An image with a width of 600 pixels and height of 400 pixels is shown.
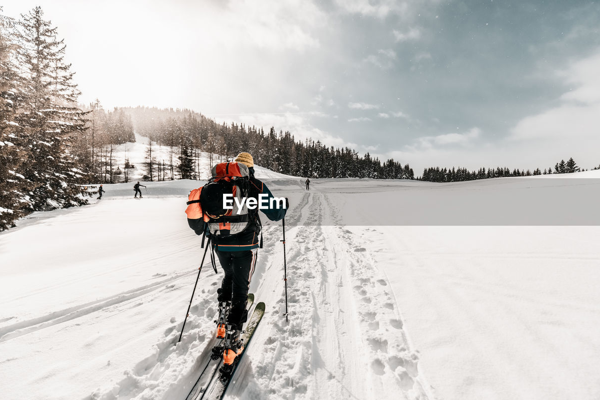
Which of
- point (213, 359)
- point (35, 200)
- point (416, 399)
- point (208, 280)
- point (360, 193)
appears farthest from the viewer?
point (360, 193)

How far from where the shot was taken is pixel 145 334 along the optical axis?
340 centimetres

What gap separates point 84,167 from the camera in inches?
845

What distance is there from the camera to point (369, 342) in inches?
129

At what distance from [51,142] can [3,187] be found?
8489mm

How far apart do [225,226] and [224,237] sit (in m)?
0.17

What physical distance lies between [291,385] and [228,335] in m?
0.94

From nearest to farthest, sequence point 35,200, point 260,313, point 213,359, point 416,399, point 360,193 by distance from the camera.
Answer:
point 416,399 < point 213,359 < point 260,313 < point 35,200 < point 360,193

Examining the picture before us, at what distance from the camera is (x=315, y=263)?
598cm

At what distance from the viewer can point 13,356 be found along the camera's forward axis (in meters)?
2.92

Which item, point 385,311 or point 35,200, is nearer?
point 385,311

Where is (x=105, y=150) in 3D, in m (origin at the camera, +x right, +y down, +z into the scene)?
(-58.70, -14.84, 71.39)

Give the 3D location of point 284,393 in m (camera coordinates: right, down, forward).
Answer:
(-0.16, 2.15, 2.57)

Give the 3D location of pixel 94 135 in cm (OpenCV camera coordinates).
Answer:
(-4760, -1487, 5485)

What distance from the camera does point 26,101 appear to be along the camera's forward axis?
14403 mm

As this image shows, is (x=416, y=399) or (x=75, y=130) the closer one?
(x=416, y=399)

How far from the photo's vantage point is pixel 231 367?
2814mm

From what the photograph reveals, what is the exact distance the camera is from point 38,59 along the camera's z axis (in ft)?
54.5

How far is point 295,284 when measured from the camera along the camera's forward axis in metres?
4.88

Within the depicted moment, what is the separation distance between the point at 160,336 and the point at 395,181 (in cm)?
4731

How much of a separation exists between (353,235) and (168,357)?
6641mm

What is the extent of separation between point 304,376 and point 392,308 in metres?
2.02

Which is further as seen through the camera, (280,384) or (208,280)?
(208,280)
